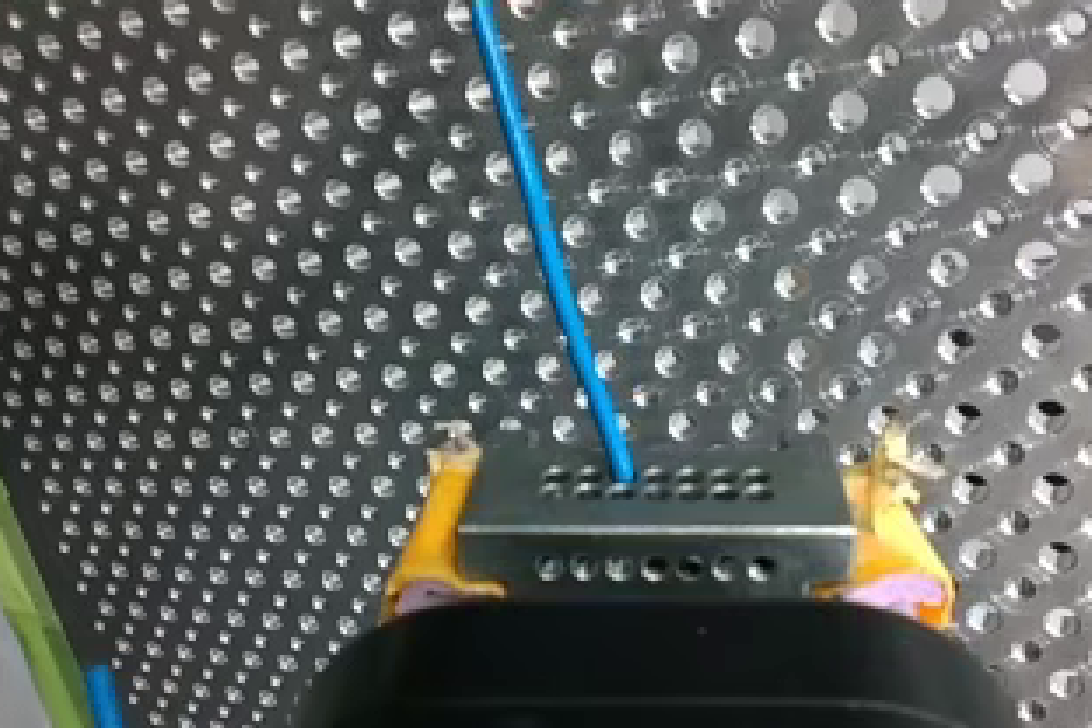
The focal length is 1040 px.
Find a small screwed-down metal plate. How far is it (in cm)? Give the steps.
Position in the image: (729, 526)
Edge pixels: (463, 523), (851, 519)
Size in pixels = √((851 - 463)² + (523 - 519)²) = 388 px
Real size ≈ 4.1 cm
Distance = focal length × real size / size in pixels = 1040 × 4.1 / 388 = 11.0 cm
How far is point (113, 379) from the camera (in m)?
0.403
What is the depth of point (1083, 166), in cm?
23.5
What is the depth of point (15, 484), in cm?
46.1
